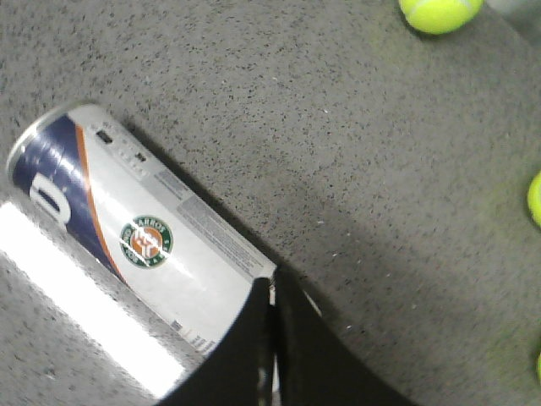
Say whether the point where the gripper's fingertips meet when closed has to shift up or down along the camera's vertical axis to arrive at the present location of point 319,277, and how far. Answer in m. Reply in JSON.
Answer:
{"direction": "down", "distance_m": 0.034}

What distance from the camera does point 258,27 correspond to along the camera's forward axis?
0.360m

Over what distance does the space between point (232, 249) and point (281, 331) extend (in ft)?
0.556

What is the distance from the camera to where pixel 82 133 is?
24.9 centimetres

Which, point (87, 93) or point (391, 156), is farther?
point (391, 156)

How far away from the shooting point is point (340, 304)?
0.327m

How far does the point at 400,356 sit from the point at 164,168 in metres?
0.229

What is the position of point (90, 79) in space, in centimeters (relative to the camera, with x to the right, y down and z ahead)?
(-14.0, -9.0, 33.1)

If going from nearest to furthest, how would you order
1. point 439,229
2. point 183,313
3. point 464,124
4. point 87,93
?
1. point 183,313
2. point 87,93
3. point 439,229
4. point 464,124

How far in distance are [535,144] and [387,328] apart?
217 mm

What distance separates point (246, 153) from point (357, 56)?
0.442 ft

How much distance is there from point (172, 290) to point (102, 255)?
0.049 meters

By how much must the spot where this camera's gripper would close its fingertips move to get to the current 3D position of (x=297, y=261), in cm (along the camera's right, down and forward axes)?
(2.1, 2.2, 21.2)

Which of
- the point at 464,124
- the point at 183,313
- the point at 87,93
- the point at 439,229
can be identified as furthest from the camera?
the point at 464,124

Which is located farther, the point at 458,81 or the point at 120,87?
the point at 458,81

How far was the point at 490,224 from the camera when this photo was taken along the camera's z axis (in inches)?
14.09

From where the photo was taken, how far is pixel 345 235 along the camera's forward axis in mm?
337

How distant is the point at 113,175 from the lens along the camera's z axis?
0.245 m

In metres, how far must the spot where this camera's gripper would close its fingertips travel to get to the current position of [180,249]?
0.136

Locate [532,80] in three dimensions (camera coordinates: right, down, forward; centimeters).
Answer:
(24.7, -10.5, 39.3)

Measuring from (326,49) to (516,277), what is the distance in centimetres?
25.2

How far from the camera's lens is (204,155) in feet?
1.091

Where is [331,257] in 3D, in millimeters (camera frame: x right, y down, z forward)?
(51, 51, 333)

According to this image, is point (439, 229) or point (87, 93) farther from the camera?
point (439, 229)

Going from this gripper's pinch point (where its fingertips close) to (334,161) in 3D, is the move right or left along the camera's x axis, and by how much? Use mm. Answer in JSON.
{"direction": "right", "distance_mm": 53}

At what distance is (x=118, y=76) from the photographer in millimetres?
334

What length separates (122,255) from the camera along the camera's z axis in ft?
0.801
